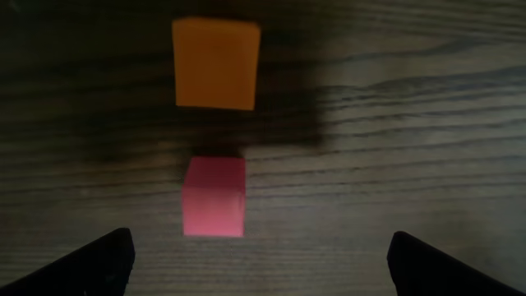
[request] How much should the claw move across and up or down to aim at the orange cube?
[1] 0.014 m left, 0.067 m down
[2] 0.014 m left, 0.067 m up
[reply] [2] 0.014 m left, 0.067 m up
[request] Tell me the along-axis distance from the gripper's tips to the orange cube. (in meters)
[reply] 0.015 m
